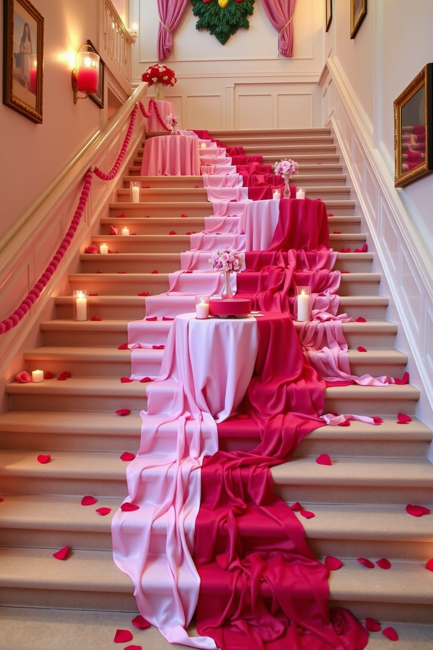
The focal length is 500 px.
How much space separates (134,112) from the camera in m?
6.12

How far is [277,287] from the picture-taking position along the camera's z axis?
3699mm

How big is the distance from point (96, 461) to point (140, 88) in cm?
550

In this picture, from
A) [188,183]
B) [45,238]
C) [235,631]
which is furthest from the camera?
[188,183]

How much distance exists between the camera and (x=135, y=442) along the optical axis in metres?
2.81

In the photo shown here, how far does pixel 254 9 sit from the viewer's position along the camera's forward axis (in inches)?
323

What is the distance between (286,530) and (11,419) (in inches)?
65.8

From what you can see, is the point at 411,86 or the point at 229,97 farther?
the point at 229,97

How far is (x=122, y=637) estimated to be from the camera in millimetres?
2016

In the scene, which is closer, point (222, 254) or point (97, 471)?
point (97, 471)

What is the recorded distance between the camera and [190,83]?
8.39m

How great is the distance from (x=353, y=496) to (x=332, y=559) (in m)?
0.35

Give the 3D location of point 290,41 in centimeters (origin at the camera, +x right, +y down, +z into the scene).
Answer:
(120, -458, 816)

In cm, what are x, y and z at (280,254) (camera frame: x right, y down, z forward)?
(51, -56, 402)

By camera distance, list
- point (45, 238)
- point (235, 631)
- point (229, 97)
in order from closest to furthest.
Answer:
point (235, 631)
point (45, 238)
point (229, 97)

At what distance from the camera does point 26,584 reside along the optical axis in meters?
2.19

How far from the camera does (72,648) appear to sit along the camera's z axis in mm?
1975

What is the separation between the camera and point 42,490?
2617mm

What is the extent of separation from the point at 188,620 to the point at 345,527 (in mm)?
802

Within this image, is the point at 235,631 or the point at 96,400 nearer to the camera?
the point at 235,631

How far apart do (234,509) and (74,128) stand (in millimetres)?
3511

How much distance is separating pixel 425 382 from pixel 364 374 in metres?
0.44

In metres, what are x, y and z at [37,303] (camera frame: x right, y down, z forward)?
(-1.26, -0.15, 3.56)
